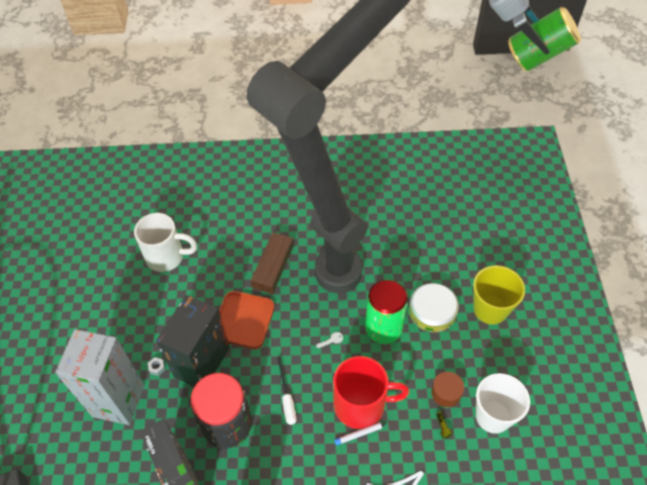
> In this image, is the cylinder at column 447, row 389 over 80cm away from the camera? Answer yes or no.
Yes.
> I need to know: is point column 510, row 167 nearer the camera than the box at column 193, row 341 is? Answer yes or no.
No.
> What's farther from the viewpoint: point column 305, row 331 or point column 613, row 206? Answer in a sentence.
Comparing point column 613, row 206 and point column 305, row 331, the more distant object is point column 613, row 206.
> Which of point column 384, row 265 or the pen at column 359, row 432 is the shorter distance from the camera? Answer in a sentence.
In the comparison between point column 384, row 265 and the pen at column 359, row 432, the closer to the camera is the pen at column 359, row 432.
